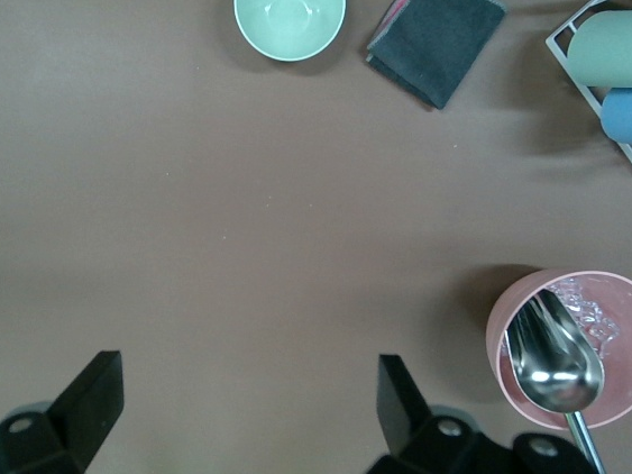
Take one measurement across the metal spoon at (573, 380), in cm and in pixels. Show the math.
True span ≈ 8.8 cm
Edges: (538, 405), (601, 362)
Span in pixels = √((601 - 538)² + (405 - 362)²) = 76 px
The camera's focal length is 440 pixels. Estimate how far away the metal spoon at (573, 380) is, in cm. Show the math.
Distance = focal length · true span / span in pixels = 440 · 8.8 / 76 = 50.9 cm
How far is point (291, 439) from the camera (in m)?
0.61
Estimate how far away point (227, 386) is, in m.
0.59
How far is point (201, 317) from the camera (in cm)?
57.6
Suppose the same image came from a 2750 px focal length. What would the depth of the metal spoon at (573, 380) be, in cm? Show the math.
Distance = focal length · true span / span in pixels = 2750 · 8.8 / 76 = 318.4 cm
